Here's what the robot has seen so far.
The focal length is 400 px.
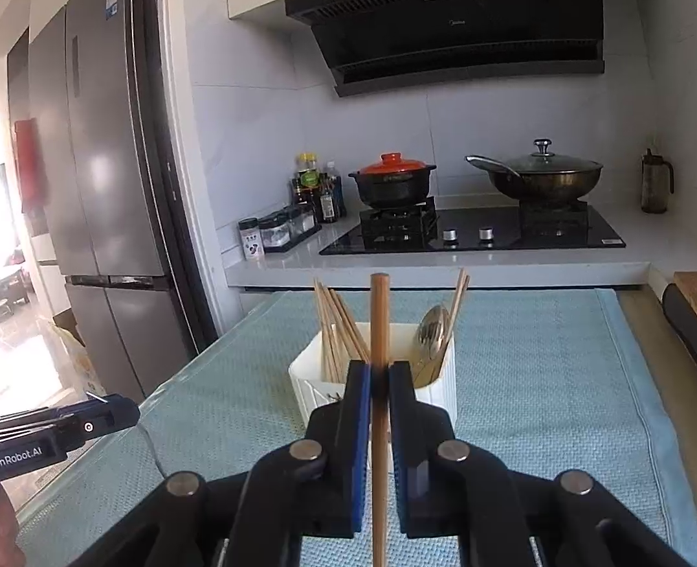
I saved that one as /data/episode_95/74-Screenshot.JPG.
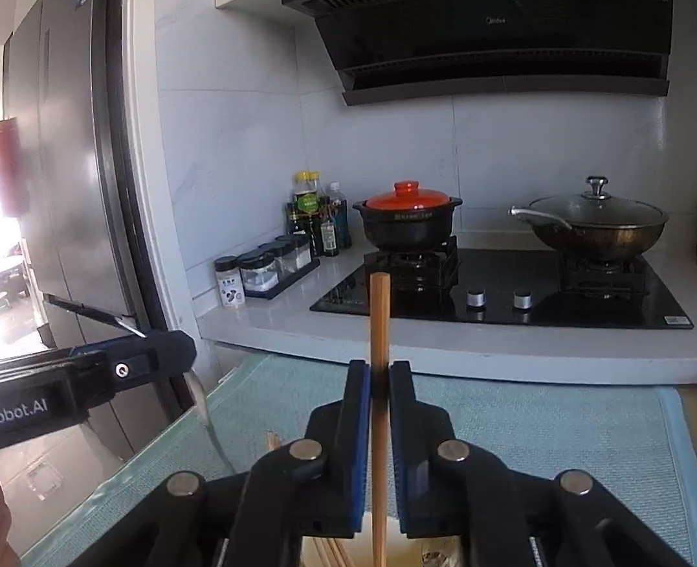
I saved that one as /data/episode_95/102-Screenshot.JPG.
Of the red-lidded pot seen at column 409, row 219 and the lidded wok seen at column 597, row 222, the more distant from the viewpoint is the red-lidded pot.
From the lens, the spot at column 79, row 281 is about 0.992 m away.
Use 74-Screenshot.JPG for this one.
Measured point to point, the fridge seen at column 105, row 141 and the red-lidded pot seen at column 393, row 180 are 0.889 m apart.
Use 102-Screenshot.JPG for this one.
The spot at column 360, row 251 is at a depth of 1.177 m.
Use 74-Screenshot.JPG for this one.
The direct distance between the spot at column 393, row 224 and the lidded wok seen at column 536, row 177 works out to 0.413 m.
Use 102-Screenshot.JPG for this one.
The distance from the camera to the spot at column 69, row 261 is 0.992 m.
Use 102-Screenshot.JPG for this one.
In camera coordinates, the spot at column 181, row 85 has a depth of 0.741 m.
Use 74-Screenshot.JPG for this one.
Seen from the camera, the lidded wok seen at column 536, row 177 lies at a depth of 0.825 m.
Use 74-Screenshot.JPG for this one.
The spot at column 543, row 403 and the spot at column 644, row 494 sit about 0.194 m from each other.
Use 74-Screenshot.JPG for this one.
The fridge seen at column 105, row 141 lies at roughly 1.004 m from the camera.
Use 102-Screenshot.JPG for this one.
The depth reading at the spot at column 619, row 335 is 0.544 m.
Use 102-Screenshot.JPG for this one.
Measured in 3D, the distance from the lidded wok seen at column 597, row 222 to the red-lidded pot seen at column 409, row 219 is 0.383 m.
